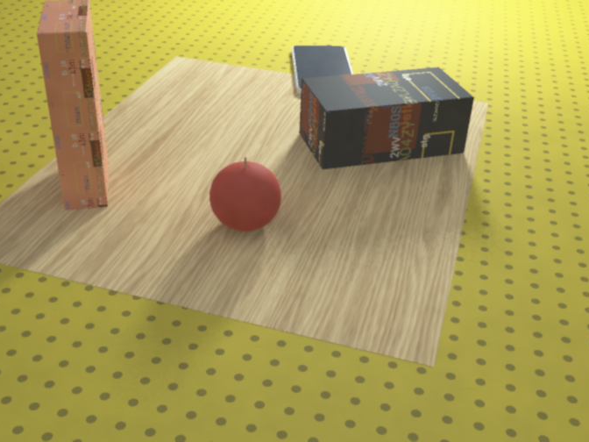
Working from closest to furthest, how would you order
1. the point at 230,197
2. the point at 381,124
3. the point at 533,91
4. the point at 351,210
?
the point at 230,197 < the point at 351,210 < the point at 381,124 < the point at 533,91

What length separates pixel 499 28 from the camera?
118.2cm

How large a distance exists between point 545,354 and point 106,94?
2.017ft

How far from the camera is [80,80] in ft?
2.095

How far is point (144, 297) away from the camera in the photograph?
1.981 feet

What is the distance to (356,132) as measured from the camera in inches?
30.50

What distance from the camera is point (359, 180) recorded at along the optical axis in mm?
774

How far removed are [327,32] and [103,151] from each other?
0.532 metres

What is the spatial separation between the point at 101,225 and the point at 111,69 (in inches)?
14.79

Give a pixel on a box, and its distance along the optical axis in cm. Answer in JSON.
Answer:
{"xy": [384, 117], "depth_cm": 77.4}

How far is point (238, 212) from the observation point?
0.653m

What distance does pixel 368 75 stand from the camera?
83.0 centimetres

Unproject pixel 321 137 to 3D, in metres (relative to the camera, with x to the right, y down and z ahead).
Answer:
(0.028, -0.087, 0.777)

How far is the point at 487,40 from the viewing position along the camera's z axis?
1.134m

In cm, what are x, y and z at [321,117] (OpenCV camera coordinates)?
(2.7, -10.7, 76.8)

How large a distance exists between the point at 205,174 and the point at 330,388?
0.318 m

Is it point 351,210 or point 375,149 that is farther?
point 375,149

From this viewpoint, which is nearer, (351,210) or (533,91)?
(351,210)
